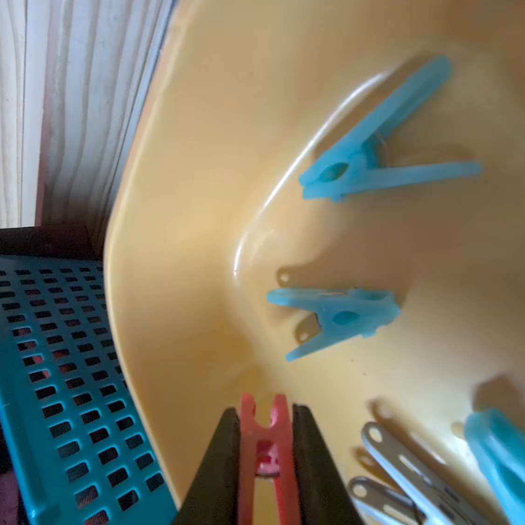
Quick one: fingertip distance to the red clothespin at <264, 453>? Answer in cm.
1.4 centimetres.
